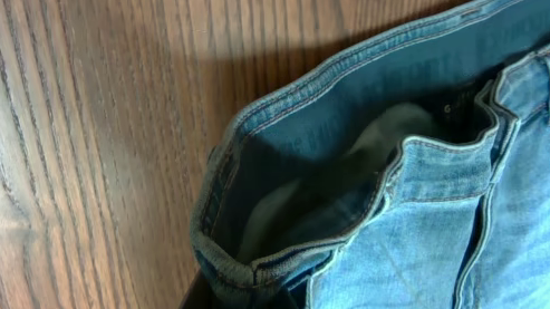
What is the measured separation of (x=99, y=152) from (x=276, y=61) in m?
0.087

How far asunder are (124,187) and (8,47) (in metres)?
0.071

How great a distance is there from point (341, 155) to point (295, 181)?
29 millimetres

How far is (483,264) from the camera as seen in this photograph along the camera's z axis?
24.9cm

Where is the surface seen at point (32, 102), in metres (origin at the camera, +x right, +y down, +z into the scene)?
(-0.095, -0.021, 0.134)

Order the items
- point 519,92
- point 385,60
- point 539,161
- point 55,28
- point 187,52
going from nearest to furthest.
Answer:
1. point 55,28
2. point 187,52
3. point 385,60
4. point 519,92
5. point 539,161

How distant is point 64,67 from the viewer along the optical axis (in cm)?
13.3

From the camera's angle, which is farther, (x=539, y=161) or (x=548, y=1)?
(x=539, y=161)

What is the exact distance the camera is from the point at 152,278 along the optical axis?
18.2cm

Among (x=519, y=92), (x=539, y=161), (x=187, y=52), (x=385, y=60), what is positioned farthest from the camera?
(x=539, y=161)

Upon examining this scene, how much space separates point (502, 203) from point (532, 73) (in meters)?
0.080

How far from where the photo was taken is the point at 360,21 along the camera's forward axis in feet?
0.566

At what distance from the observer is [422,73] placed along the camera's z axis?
0.196 metres

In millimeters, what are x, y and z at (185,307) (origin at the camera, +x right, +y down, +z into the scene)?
(-18, 30, 70)

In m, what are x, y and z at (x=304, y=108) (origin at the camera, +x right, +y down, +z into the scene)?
(0.013, -0.021, 0.172)

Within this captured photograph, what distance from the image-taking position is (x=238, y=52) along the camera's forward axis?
15.7 centimetres

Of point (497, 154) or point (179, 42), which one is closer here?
point (179, 42)

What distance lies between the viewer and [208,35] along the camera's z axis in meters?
0.149

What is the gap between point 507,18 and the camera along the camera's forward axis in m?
0.202

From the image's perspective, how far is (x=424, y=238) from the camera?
0.218 m

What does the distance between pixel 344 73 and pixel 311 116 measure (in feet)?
0.086

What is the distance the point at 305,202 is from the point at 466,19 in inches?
4.94
